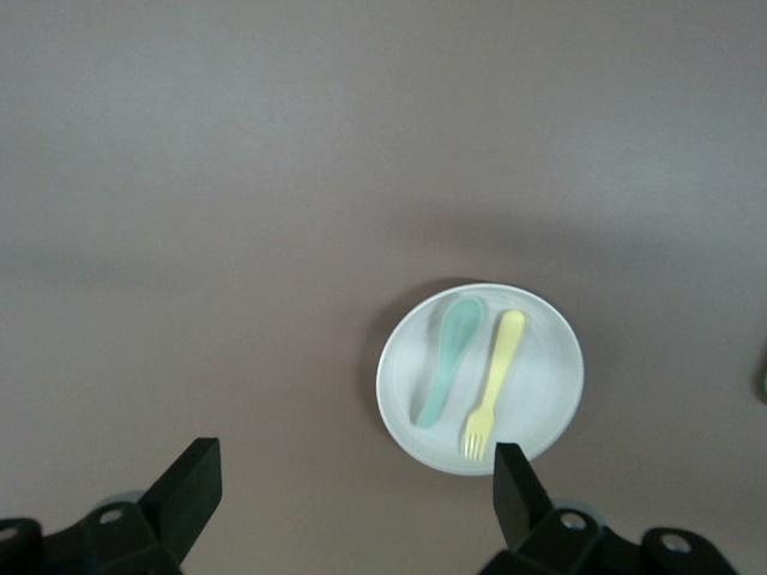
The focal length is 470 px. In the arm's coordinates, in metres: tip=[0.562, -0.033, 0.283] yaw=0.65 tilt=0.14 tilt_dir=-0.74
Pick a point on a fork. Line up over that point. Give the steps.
Fork: at (481, 419)
Spot straight below the gripper: (368, 291)
Gap right in the image ≈ 0.111 m
Gap up in the image ≈ -0.137 m
Image right, in the arm's axes = (cos(yaw), sin(yaw)) = (cos(0.65), sin(0.65)) = (0.796, 0.605)
Image up, in the arm's axes = (-sin(yaw), cos(yaw)) = (-0.605, 0.796)
Move = gap right × image right + gap up × image up = 0.111 × (0.796, 0.605) + (-0.137) × (-0.605, 0.796) = (0.171, -0.042) m
Target = tip + move = (0.562, -0.033) + (0.171, -0.042) = (0.733, -0.075) m
Length of the move = √(0.171² + (-0.042)²) = 0.176 m
Lined up to begin with (within 0.02 m)? 0.176 ≥ 0.02, so no
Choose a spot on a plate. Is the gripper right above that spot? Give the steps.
Plate: at (539, 398)
Spot straight below the gripper: (368, 291)
Gap right in the image ≈ 0.173 m
Gap up in the image ≈ -0.118 m
Image right, in the arm's axes = (cos(yaw), sin(yaw)) = (cos(0.65), sin(0.65)) = (0.796, 0.605)
Image up, in the arm's axes = (-sin(yaw), cos(yaw)) = (-0.605, 0.796)
Move = gap right × image right + gap up × image up = 0.173 × (0.796, 0.605) + (-0.118) × (-0.605, 0.796) = (0.209, 0.011) m
Target = tip + move = (0.562, -0.033) + (0.209, 0.011) = (0.771, -0.022) m
Length of the move = √(0.209² + 0.011²) = 0.209 m
Lined up (within 0.02 m)? 0.209 ≥ 0.02, so no
